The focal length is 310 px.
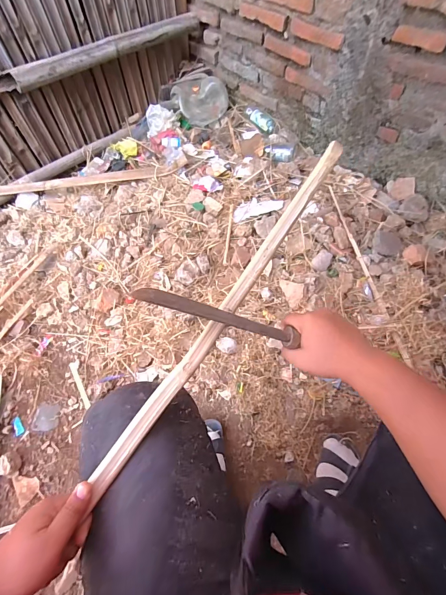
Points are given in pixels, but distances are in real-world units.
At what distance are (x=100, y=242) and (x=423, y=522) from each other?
41.60 inches

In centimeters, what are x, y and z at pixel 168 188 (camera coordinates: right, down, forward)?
(-20.6, -41.3, 117.2)

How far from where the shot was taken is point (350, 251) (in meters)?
0.987

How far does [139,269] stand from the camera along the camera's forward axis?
1000mm

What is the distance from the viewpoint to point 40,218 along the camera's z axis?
111.5 centimetres

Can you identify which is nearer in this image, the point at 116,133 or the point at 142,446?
the point at 142,446

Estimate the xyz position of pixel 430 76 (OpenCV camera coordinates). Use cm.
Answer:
(60.6, -64.7, 90.3)

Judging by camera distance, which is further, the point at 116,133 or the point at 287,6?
the point at 116,133

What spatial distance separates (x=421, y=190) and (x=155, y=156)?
1015 mm

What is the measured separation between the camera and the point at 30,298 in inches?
37.79

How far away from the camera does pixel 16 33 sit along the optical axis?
93.9cm

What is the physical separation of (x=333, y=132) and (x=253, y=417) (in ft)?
3.453

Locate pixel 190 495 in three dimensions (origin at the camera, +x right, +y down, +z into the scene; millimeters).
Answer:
(-39, 240, 374)

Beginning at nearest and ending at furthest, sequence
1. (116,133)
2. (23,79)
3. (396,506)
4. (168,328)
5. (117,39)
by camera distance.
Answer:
(396,506)
(168,328)
(23,79)
(117,39)
(116,133)

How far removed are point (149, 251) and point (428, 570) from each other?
951mm

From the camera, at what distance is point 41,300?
962 millimetres

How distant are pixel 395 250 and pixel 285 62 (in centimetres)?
80.5

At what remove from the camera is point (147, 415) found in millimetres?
380

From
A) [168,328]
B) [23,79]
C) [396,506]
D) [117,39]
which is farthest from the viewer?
[117,39]

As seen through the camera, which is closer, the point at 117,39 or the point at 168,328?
the point at 168,328

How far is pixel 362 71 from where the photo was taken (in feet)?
3.201

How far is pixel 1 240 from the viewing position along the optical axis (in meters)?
1.053

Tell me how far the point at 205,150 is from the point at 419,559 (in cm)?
132.5
